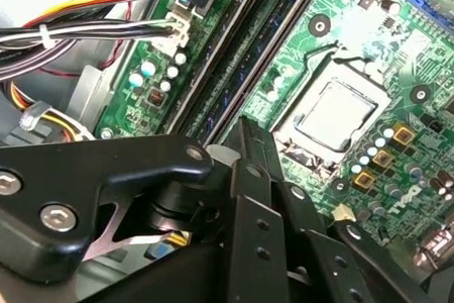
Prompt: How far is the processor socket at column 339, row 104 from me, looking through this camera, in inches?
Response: Looks like 9.1 inches.

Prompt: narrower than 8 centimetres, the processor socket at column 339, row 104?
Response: Yep

